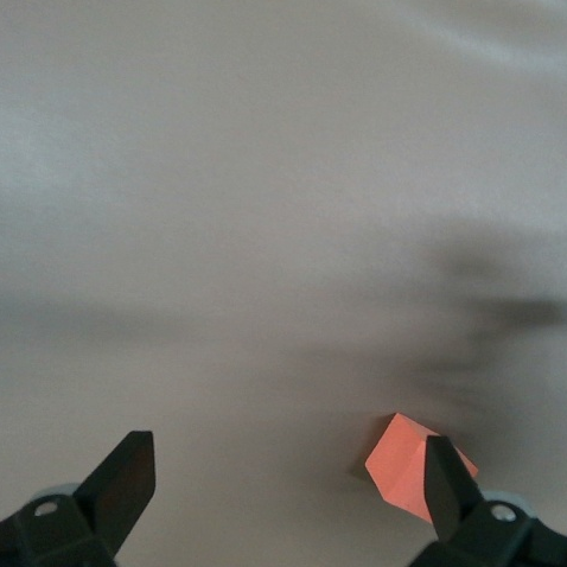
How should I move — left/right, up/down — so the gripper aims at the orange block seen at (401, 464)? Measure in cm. Right by 7.9 centimetres; down by 10.5 centimetres
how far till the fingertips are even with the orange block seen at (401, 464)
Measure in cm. 21.2 centimetres
